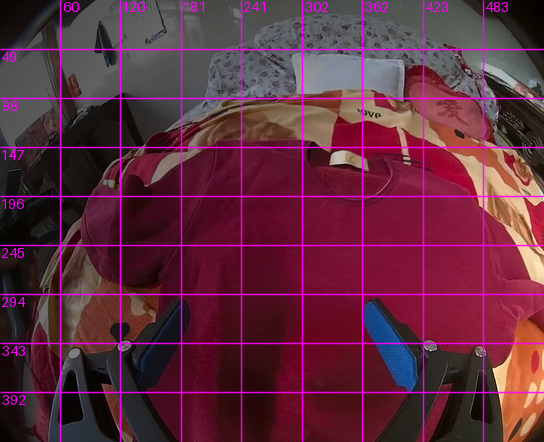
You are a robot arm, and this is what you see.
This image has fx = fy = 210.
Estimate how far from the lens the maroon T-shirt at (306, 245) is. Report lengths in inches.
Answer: Approximately 6.8 inches.
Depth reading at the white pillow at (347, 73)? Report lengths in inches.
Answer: Approximately 19.4 inches.
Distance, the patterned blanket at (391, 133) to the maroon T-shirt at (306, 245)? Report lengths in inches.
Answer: Approximately 12.2 inches.
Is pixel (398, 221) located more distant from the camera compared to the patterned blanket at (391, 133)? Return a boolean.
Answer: False
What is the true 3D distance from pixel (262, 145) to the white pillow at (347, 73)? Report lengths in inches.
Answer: Approximately 22.4 inches.
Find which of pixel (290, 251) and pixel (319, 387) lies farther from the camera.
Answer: Pixel (290, 251).
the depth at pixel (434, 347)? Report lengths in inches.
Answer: Approximately 2.3 inches.
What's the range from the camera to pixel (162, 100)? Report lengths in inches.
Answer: Approximately 42.7 inches.
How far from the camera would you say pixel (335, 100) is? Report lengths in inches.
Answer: Approximately 14.4 inches.
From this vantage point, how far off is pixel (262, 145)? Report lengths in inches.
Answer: Approximately 9.2 inches.
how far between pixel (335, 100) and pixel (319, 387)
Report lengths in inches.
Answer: Approximately 19.2 inches.
